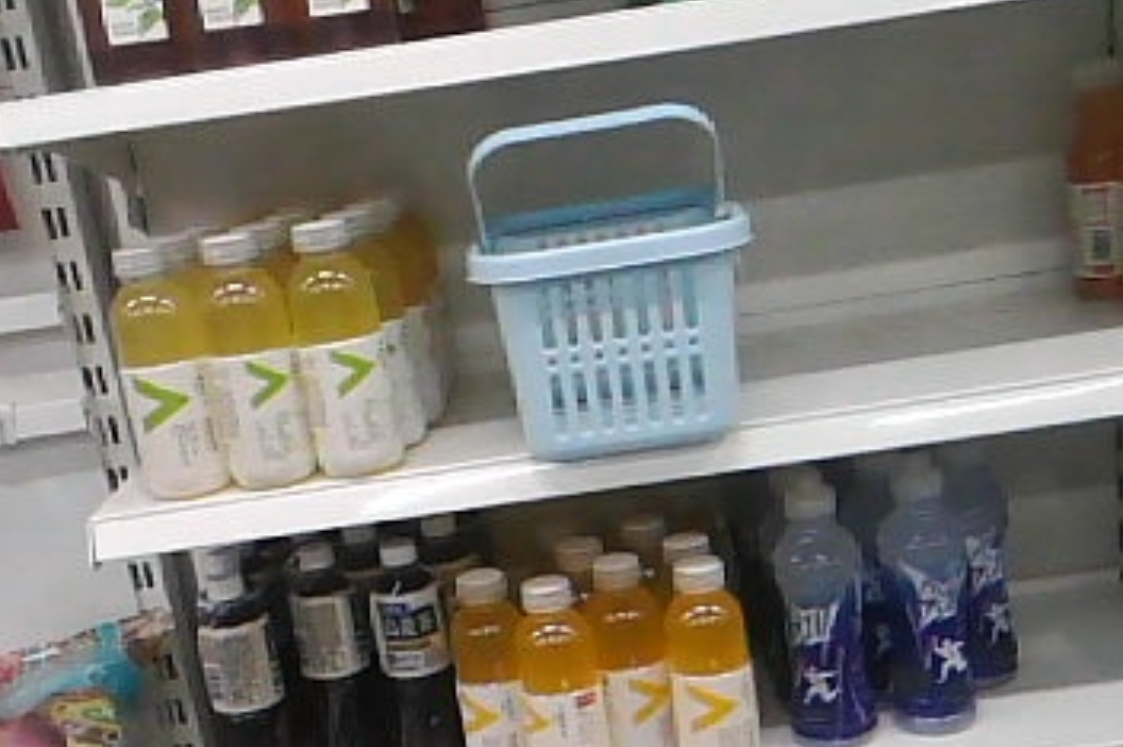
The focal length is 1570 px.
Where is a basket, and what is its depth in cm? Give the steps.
Pixel: (610, 292)
Opposite edges: (497, 299), (731, 266)
Size in the image = √((731 − 497)² + (299 − 266)²) = 236 px
True size ≈ 16.0 cm
Depth = focal length × true size ÷ size in the image = 1570 × 16.0 ÷ 236 = 106.4 cm
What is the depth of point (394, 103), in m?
1.41
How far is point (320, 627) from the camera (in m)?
1.32
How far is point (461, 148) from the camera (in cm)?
142.4
